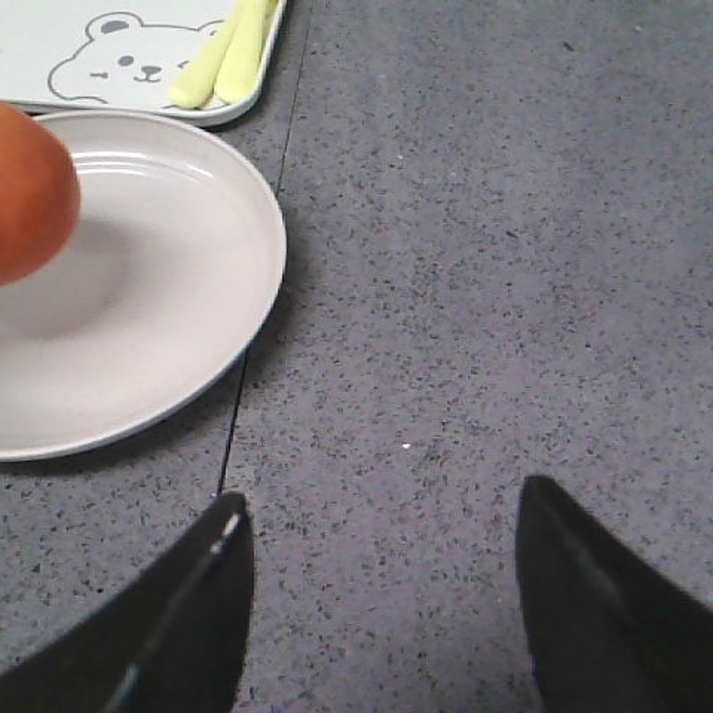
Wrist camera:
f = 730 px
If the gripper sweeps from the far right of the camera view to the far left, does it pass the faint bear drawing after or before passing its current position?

after

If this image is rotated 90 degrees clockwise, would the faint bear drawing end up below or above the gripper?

above

